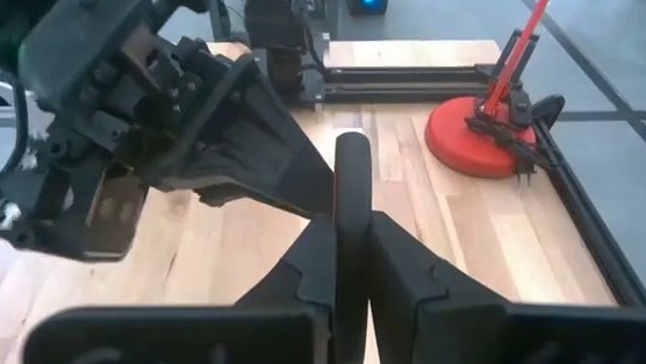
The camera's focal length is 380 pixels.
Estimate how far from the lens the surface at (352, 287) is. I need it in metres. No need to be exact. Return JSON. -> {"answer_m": 0.10}
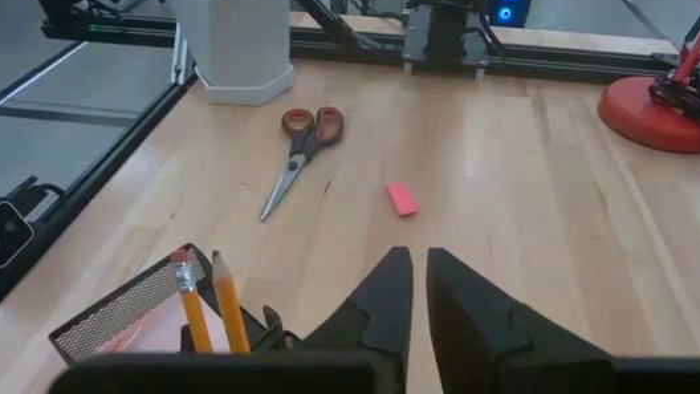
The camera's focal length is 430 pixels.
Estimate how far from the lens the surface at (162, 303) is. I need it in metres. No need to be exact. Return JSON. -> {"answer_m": 0.33}
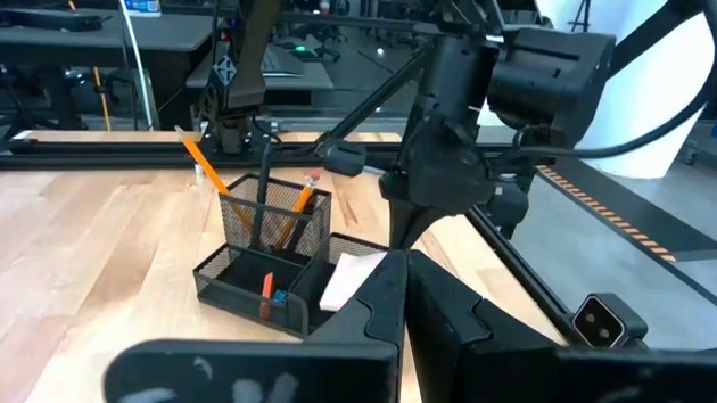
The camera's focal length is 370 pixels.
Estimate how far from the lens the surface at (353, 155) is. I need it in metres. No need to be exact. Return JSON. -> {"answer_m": 0.31}
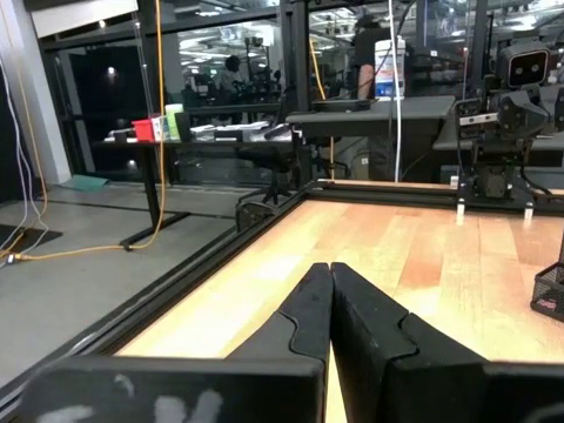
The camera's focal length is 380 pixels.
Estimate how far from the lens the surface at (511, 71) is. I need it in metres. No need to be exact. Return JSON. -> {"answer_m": 0.50}
